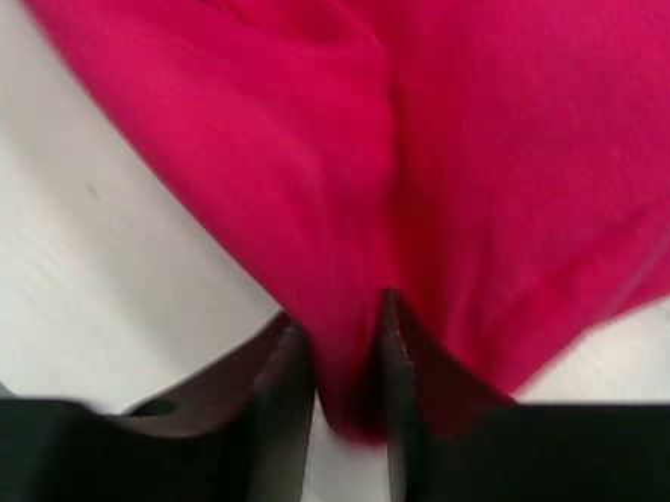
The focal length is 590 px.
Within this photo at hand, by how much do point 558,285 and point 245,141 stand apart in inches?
3.46

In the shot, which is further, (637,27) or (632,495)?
(637,27)

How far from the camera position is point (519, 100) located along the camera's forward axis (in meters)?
0.137

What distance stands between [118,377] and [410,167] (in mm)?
120

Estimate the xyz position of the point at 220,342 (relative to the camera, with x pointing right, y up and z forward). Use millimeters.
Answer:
(-38, -30, 199)

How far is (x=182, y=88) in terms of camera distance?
15.4 cm

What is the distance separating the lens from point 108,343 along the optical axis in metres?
0.204

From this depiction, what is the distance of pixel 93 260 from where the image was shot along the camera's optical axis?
0.681ft

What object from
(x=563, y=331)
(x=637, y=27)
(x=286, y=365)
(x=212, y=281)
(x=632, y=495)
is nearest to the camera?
(x=632, y=495)

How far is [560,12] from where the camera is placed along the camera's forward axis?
133mm

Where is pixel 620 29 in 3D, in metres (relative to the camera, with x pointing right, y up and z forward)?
(0.065, 0.051, 0.130)

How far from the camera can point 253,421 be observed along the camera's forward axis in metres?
0.072

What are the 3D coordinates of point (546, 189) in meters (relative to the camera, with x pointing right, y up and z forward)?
(0.051, 0.015, 0.138)

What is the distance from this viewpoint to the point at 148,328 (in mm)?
203

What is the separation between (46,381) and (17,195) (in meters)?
0.065

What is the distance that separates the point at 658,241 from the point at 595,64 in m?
0.049

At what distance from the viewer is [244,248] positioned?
0.512 feet

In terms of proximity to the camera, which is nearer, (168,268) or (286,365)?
(286,365)

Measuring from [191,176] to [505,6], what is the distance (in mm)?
87

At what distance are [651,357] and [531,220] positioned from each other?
3.08 inches

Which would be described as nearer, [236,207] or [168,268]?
[236,207]

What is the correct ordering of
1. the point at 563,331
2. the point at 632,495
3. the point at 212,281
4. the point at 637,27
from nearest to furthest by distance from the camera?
1. the point at 632,495
2. the point at 637,27
3. the point at 563,331
4. the point at 212,281

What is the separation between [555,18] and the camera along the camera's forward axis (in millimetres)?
133
